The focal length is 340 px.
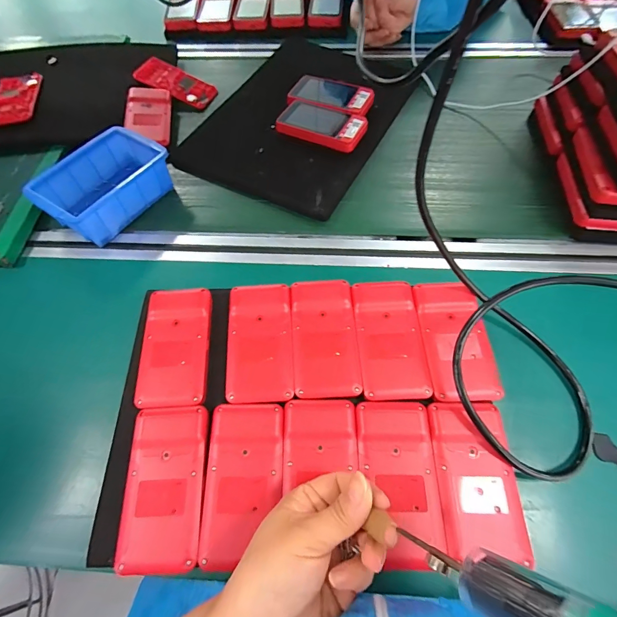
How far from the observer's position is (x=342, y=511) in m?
0.208

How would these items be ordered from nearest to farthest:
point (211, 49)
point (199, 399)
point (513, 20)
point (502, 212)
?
point (199, 399)
point (502, 212)
point (211, 49)
point (513, 20)

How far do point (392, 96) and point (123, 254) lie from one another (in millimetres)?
477

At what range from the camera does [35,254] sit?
0.416m

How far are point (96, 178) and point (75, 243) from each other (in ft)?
0.316

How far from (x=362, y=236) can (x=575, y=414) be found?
11.03 inches

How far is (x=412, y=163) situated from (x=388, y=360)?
1.016 ft

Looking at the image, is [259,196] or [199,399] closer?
[199,399]

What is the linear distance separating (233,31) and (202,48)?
0.240 feet

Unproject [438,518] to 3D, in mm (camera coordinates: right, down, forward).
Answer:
(100, 163, 264)

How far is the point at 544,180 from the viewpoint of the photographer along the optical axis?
0.480 metres

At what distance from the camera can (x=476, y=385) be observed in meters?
0.313

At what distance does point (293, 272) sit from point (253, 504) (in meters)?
0.243

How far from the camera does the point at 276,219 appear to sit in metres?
0.440

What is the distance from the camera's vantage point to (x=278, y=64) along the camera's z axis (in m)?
0.580

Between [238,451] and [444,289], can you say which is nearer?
[238,451]

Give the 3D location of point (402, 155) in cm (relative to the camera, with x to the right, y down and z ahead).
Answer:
(13.5, -21.9, 49.7)

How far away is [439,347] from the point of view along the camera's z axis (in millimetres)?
326

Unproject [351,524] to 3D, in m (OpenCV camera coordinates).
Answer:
(0.026, 0.130, 0.204)

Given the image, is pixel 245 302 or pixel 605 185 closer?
pixel 245 302

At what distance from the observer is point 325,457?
0.282 metres

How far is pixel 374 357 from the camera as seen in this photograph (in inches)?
12.68

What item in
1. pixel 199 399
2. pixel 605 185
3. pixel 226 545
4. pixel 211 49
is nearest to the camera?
pixel 226 545
